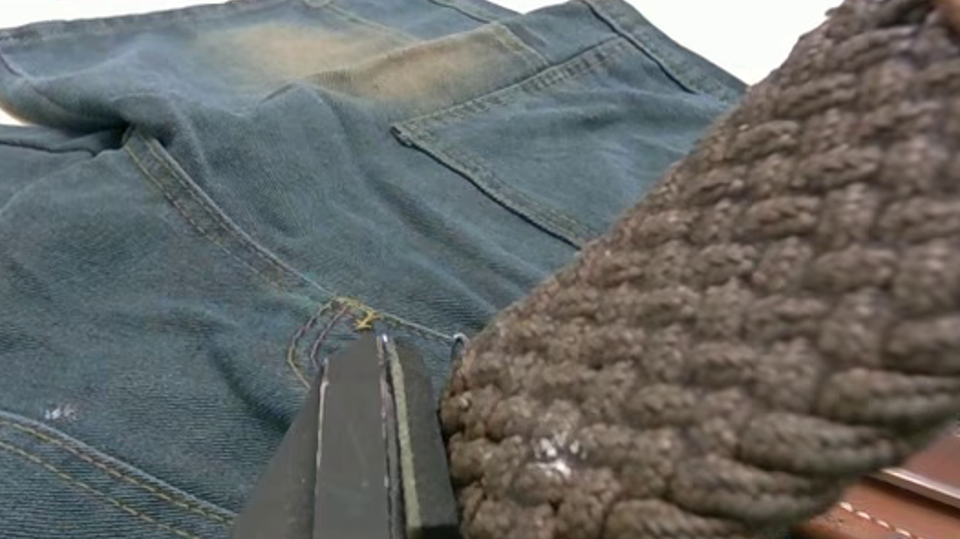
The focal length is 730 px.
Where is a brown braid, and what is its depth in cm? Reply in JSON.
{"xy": [692, 346], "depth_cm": 5.5}
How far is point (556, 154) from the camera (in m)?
0.300
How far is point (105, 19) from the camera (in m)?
0.426
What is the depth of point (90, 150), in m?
0.294
